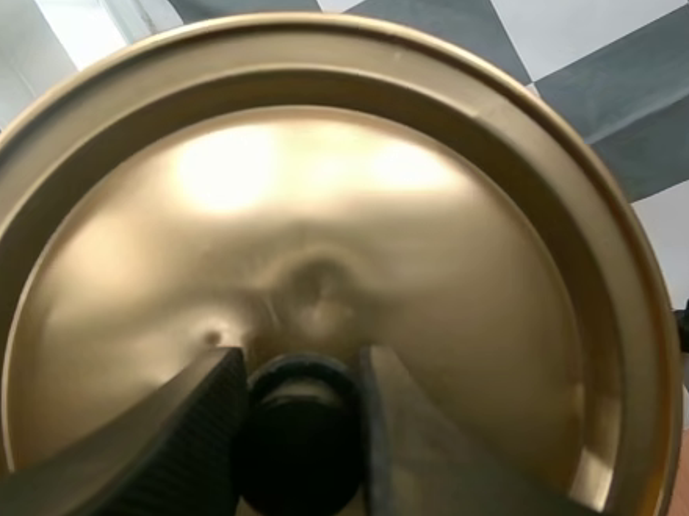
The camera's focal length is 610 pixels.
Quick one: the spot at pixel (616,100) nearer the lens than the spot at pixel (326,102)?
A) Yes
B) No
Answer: B
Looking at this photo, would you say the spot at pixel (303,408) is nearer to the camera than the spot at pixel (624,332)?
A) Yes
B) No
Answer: A
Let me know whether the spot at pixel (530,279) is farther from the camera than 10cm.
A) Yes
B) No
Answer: A
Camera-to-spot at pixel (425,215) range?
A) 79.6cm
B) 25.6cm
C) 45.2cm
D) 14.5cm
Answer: D
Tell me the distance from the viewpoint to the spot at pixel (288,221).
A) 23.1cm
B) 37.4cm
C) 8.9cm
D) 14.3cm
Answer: D
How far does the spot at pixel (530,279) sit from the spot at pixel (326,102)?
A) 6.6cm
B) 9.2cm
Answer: A
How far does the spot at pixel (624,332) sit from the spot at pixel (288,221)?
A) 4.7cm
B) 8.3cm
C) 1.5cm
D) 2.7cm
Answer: B
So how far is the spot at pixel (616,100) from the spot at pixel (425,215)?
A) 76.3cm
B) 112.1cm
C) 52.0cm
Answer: C
